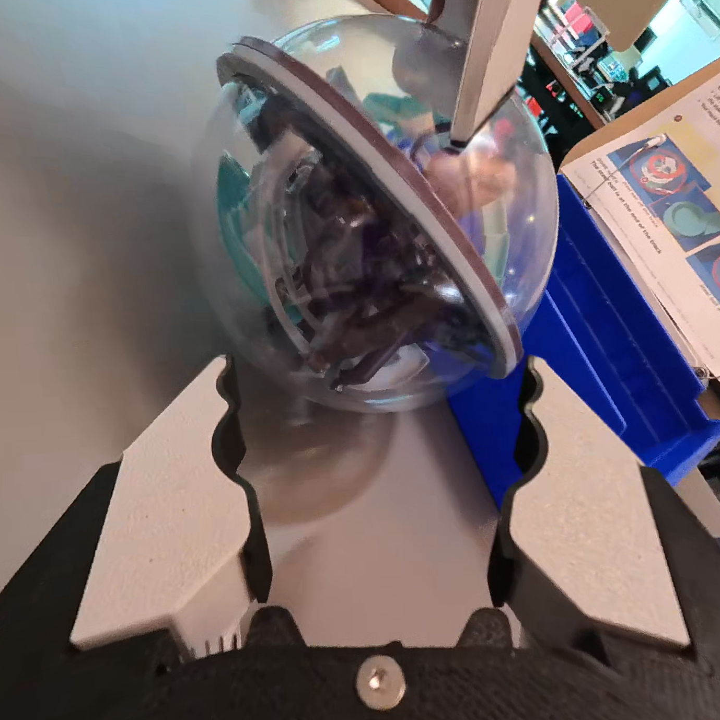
1. Compute the norm of the vector from the spot at pixel (x=695, y=210) to the maze ball at (x=367, y=213).
16.5 inches
2. Which is the closer of the two, the maze ball at (x=367, y=213) or the spot at pixel (x=693, y=506)?
The maze ball at (x=367, y=213)
3. From the camera's viewpoint, is the spot at pixel (x=695, y=210) closer in than the spot at pixel (x=200, y=491)?
Nope
4. How far into the scene is the spot at pixel (x=582, y=600), counting from the camera?
2.3 inches
5. Camera distance of the spot at pixel (x=182, y=577)?
2.5 inches
6. From the camera, how far is the spot at pixel (x=257, y=391)?
8.6 inches
7. Give the 3D distance separating the spot at pixel (x=257, y=391) and the spot at pixel (x=693, y=506).
21.2 inches
